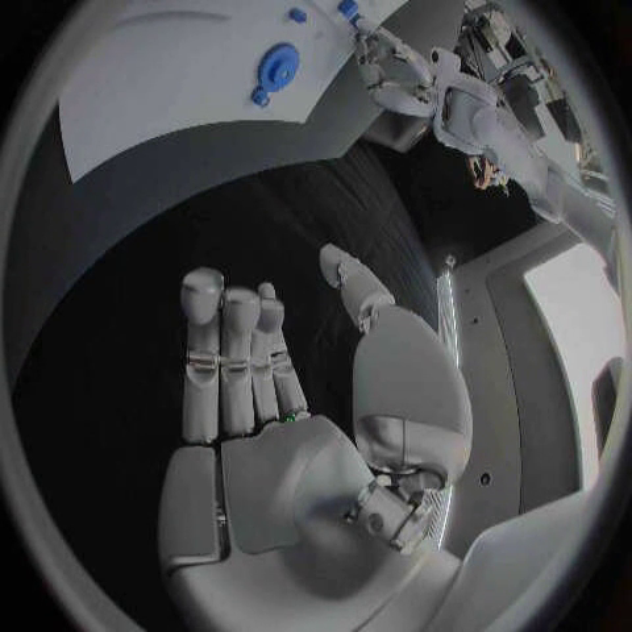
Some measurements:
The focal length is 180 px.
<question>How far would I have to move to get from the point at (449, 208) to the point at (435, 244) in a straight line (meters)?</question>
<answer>0.517m</answer>
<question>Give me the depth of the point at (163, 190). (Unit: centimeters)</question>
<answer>17.1cm</answer>
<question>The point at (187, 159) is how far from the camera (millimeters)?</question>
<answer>169mm</answer>
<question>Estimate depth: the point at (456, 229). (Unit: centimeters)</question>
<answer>206.4cm</answer>
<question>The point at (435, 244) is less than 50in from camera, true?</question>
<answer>nope</answer>
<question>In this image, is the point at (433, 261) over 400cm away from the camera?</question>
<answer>nope</answer>
